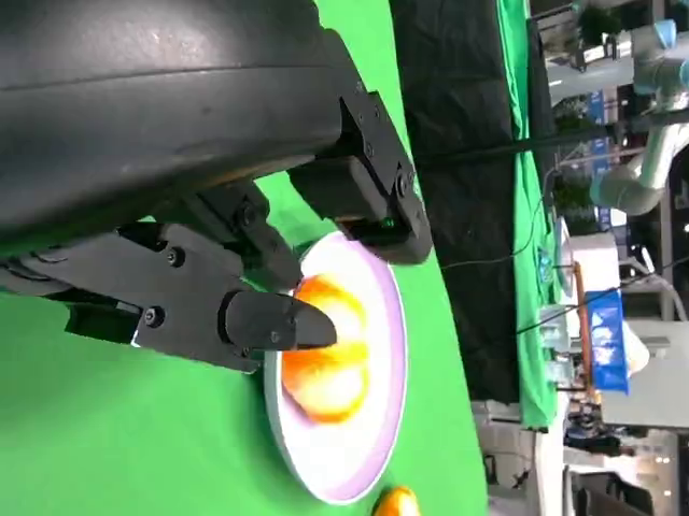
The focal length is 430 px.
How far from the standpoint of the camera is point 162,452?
19.2 centimetres

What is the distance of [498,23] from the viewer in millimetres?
766

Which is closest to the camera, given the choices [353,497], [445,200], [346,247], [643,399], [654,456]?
[353,497]

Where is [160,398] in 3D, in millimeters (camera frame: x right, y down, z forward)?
(-87, 64, 194)

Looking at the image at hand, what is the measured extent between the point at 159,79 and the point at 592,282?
7.403 feet

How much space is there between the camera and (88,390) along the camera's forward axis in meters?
0.166

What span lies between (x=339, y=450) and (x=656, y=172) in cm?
142.2

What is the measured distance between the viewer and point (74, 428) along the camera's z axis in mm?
161

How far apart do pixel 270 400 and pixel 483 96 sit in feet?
2.464

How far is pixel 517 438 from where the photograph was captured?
3094 mm

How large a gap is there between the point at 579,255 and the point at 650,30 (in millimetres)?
1073

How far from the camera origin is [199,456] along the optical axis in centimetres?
21.0

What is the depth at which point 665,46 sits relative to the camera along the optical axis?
3.938 feet

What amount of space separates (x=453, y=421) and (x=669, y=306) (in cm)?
517.4

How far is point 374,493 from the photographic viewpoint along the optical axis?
0.366 metres

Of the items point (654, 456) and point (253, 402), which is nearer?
point (253, 402)

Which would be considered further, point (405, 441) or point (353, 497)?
point (405, 441)

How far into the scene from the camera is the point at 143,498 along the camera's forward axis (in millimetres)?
182

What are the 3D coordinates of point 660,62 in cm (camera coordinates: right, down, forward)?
(89.9, -57.4, 121.5)

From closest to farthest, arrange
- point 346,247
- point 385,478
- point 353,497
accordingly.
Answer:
1. point 353,497
2. point 346,247
3. point 385,478

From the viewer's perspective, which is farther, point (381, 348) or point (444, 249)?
point (444, 249)

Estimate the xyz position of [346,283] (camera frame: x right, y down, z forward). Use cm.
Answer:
(-0.3, 1.9, 34.9)

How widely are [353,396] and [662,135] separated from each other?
1.424 meters
